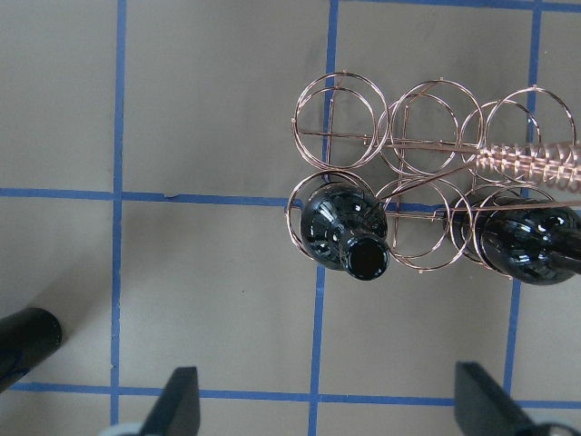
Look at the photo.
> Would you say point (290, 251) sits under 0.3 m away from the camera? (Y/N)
N
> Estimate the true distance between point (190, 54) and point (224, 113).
0.076 m
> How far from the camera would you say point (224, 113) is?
0.490 m
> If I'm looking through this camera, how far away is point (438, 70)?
0.488 m
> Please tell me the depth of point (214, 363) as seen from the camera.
0.515 m
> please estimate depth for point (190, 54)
0.484 m
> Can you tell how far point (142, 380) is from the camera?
0.516 m
